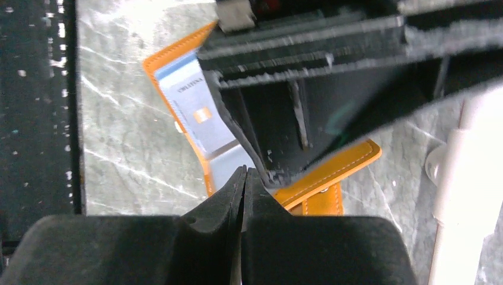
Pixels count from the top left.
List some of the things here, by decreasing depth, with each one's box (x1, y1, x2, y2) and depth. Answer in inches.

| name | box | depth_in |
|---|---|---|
| black plastic tray | [0, 0, 82, 254] | 7.5 |
| white tube | [429, 88, 503, 285] | 6.3 |

